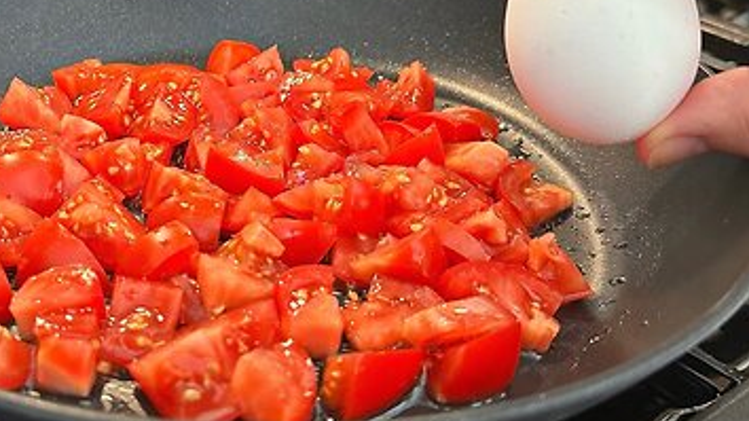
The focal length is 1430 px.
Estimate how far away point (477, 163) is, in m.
0.404
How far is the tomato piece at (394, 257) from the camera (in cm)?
36.3
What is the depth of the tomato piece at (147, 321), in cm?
35.0
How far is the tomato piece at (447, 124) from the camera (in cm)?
42.4
